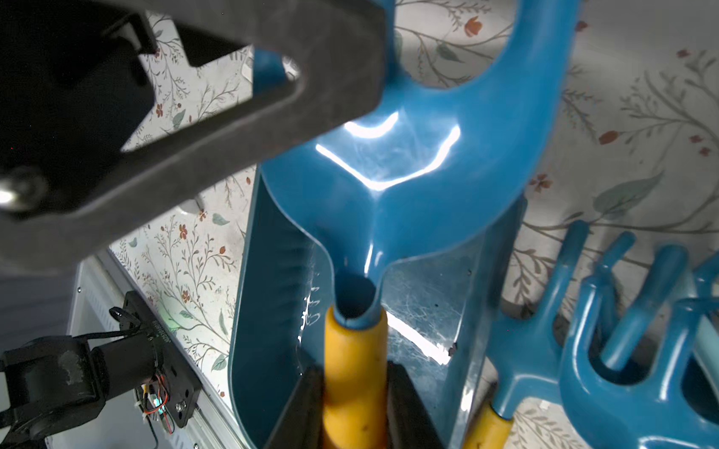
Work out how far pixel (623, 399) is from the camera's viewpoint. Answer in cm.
About 13.3 centimeters from the camera.

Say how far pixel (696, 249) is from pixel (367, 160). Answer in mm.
Around 178 millimeters, point to point.

